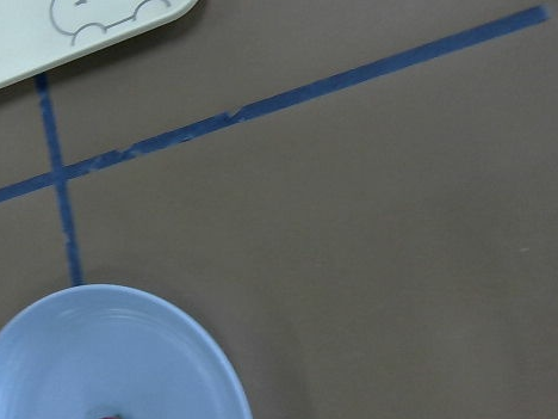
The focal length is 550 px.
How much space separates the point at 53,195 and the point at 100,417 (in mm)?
153

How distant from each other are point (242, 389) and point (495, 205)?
18.3 centimetres

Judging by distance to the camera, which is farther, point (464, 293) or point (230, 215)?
point (230, 215)

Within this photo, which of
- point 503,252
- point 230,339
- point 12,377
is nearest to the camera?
point 503,252

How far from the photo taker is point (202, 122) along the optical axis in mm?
359

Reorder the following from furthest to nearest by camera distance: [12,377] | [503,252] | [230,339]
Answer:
[12,377] > [230,339] > [503,252]

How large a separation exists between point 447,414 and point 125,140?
0.854 ft

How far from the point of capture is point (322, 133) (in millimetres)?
342

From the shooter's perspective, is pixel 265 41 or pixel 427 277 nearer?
pixel 427 277

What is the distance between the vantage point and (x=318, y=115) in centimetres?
34.3

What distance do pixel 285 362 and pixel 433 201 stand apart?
0.13 meters

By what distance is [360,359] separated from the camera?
12.85 inches

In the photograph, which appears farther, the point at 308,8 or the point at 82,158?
the point at 82,158

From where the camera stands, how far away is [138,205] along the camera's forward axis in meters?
0.36

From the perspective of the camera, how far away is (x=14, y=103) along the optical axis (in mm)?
392

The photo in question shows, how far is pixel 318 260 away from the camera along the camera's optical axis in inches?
13.22

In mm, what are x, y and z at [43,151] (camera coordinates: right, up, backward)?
(-168, 42, -383)

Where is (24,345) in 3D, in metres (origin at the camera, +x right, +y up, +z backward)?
(-0.170, -0.091, -0.363)

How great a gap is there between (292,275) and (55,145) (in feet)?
0.63

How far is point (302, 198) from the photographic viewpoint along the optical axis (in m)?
0.34

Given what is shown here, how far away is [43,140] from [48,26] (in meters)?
0.08

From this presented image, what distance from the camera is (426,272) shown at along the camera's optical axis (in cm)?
32.3

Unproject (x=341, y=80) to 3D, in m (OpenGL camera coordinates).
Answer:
(0.039, 0.080, -0.341)
